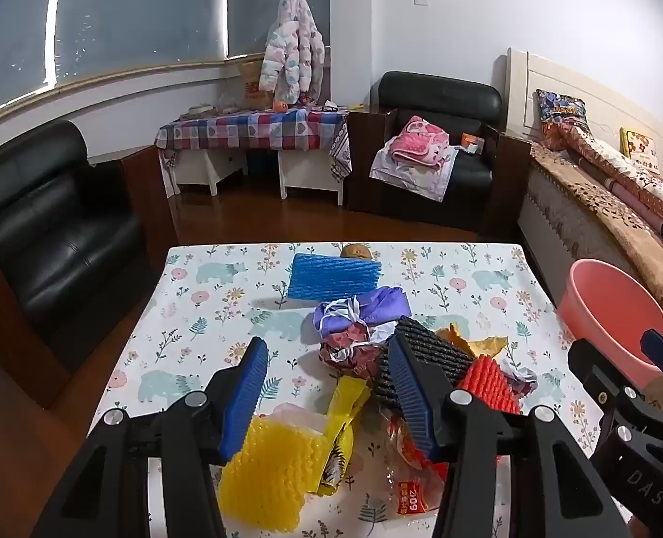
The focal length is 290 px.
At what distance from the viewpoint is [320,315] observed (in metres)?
0.280

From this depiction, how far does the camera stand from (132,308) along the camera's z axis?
36.28 inches

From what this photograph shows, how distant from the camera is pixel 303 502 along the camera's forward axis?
0.427 ft

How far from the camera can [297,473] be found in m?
0.136

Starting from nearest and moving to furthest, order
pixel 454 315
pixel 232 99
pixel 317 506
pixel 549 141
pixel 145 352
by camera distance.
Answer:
pixel 317 506
pixel 145 352
pixel 454 315
pixel 549 141
pixel 232 99

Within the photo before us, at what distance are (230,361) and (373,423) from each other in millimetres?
138

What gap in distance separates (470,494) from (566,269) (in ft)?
3.544

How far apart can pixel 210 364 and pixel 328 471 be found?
15.1 centimetres

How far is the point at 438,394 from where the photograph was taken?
0.077 meters

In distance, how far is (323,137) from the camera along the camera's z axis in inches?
55.22

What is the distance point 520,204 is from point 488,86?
90.9 cm

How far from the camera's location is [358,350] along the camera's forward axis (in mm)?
221

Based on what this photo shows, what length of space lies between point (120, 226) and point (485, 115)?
77.45 inches

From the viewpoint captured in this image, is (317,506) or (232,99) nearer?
(317,506)

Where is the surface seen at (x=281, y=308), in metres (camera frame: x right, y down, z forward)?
(-0.053, 0.042, 0.307)

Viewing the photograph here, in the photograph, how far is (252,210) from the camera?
1.644 metres

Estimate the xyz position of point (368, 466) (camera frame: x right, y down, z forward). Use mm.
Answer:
(27, 142, 175)

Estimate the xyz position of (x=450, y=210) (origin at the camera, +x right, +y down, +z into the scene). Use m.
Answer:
(0.594, -0.290, 1.361)

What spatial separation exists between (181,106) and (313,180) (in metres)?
1.208

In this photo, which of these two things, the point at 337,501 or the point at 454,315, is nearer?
the point at 337,501

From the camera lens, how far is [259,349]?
10.6cm

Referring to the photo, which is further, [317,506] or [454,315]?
[454,315]

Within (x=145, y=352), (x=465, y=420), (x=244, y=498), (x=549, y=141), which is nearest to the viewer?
(x=465, y=420)
